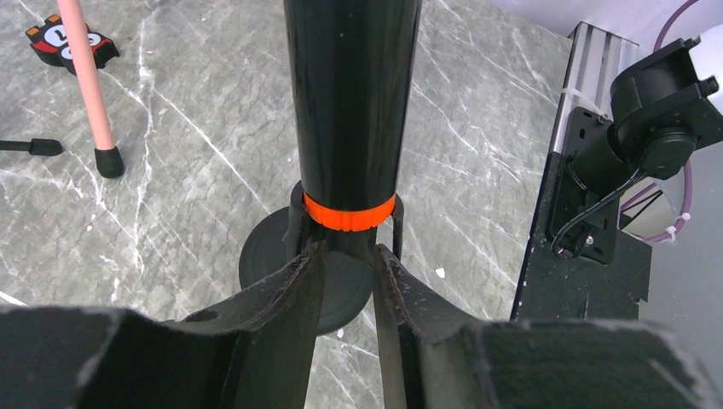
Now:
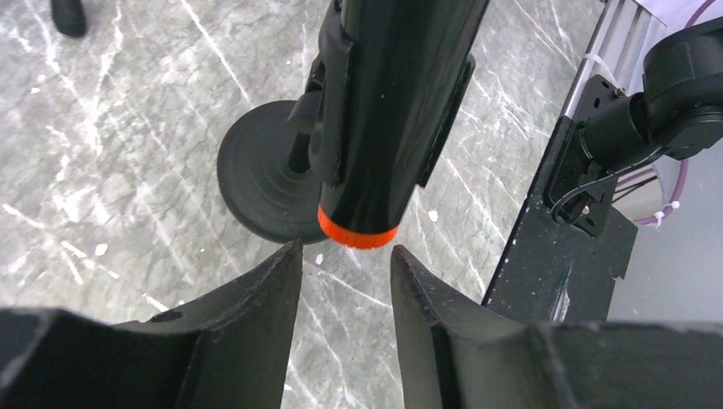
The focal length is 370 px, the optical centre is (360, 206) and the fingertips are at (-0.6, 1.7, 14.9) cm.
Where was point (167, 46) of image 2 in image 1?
[187, 168]
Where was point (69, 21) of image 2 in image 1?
[109, 168]
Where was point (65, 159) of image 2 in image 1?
[116, 281]
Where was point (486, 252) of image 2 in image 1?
[498, 299]
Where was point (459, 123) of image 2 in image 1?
[452, 180]
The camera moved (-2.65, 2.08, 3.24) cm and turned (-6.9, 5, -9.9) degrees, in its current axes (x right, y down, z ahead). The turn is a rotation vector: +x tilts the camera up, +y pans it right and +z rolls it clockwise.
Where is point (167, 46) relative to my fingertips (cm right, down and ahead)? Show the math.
Match in image 1: (187, 168)
Lens distortion: small
Without the rotation = (187, 168) rotated by (6.9, -5, 9.9) degrees = (155, 85)
Shift in y = 85 − 46 = 39 px
Pixels from centre = 85 − 206 = -121 px
Depth = (focal length × move down − pixels from centre × move ahead) ÷ shift = (370 × 2.08 − (-121) × 3.24) ÷ 39 = (769.6 − (-392.04)) ÷ 39 = 1161.64 ÷ 39 = 29.8 cm
Right of the camera ≈ -15.8 cm
Down from the camera ≈ -13.1 cm
From the fingertips = (right, down, depth) − fingertips = (-15.8, -13.1, 29.8) − (-0.6, 1.7, 14.9) = (-15.2, -14.8, 14.9) cm
Between the fingers? no
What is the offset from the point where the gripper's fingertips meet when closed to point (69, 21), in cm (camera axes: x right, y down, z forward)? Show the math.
Match in image 1: (109, 168)
Lens distortion: small
Without the rotation = (109, 168) rotated by (6.9, -5, 9.9) degrees = (66, 68)
Shift in y = 68 − 21 = 47 px
Pixels from centre = 68 − 206 = -138 px
Depth = (focal length × move down − pixels from centre × move ahead) ÷ shift = (370 × 2.08 − (-138) × 3.24) ÷ 47 = (769.6 − (-447.12)) ÷ 47 = 1216.72 ÷ 47 = 25.9 cm
Right of the camera ≈ -20.7 cm
Down from the camera ≈ -13.1 cm
From the fingertips = (right, down, depth) − fingertips = (-20.7, -13.1, 25.9) − (-0.6, 1.7, 14.9) = (-20.1, -14.8, 11.0) cm
Between the fingers? no
